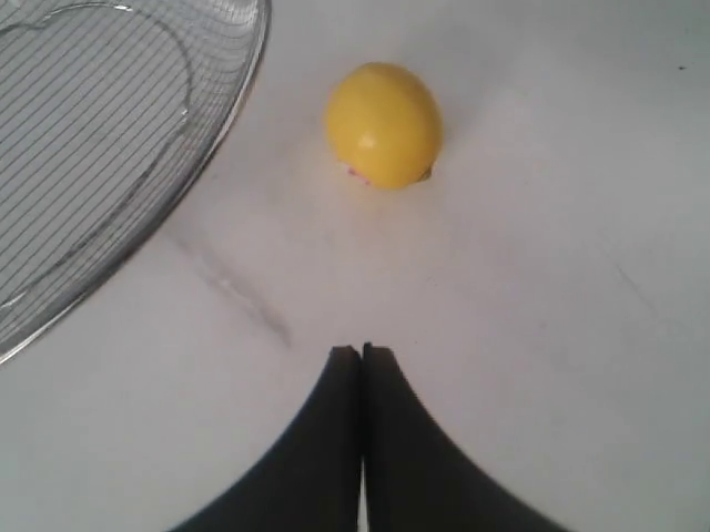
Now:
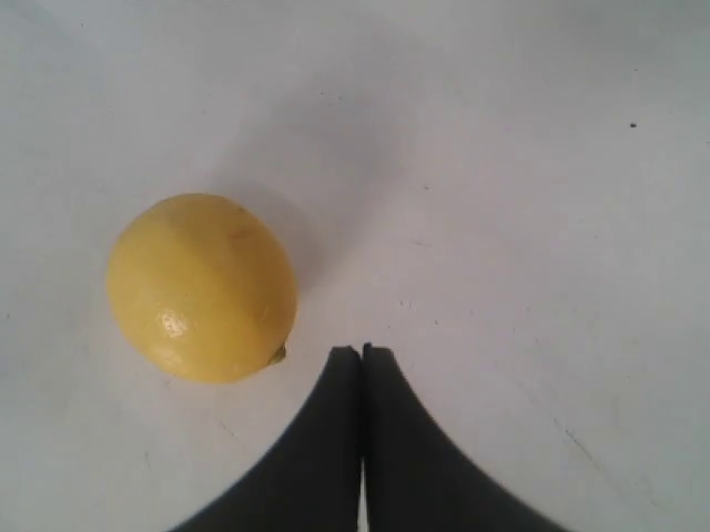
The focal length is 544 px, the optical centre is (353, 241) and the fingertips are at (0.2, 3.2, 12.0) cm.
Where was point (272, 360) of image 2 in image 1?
[422, 177]
